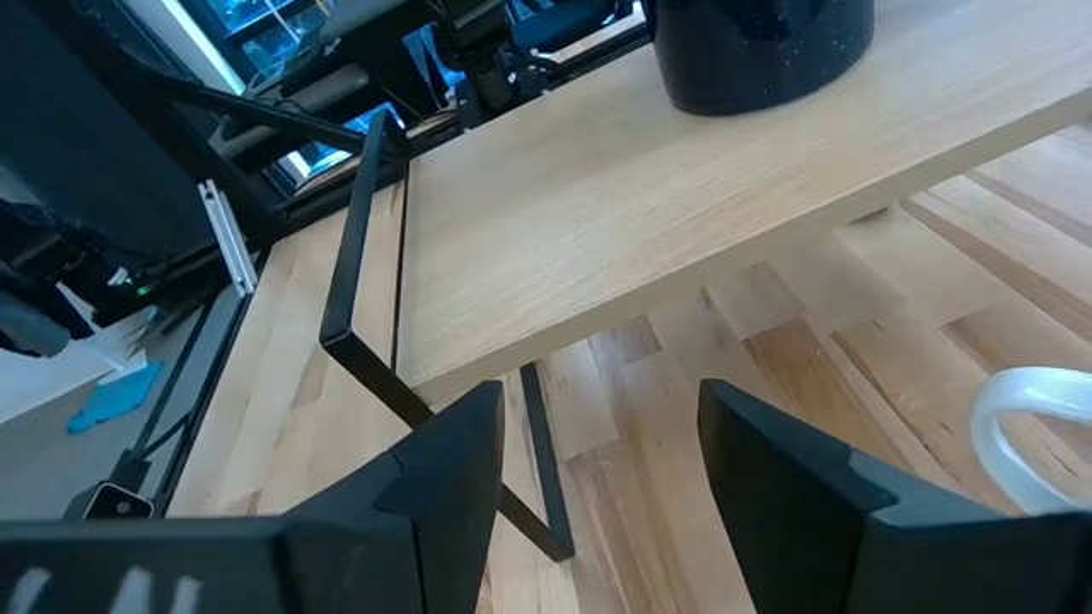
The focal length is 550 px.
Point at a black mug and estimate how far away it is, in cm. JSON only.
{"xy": [748, 52], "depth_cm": 21.0}
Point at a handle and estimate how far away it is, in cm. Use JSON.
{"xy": [1045, 391], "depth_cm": 15.5}
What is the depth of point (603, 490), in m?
0.303
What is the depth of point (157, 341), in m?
2.765
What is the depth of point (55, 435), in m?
2.474
